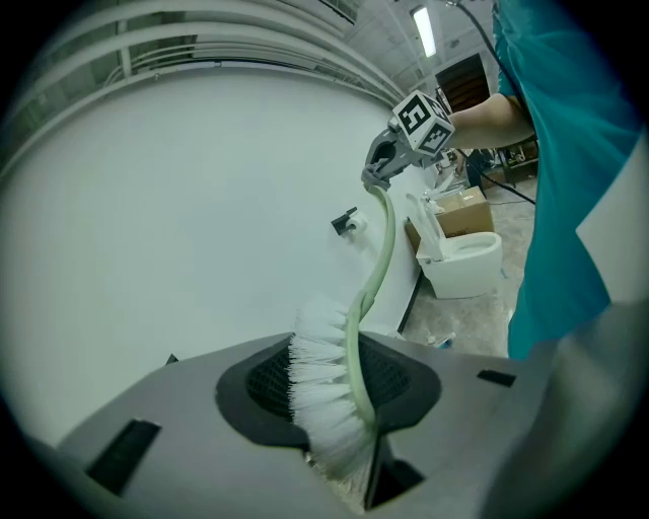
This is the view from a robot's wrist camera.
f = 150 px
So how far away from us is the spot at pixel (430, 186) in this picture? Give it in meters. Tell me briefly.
Depth: 2.699 m.

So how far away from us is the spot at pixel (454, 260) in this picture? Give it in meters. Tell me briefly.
Depth: 0.926 m.

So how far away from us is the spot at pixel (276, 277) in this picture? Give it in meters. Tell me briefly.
Depth: 0.643 m.

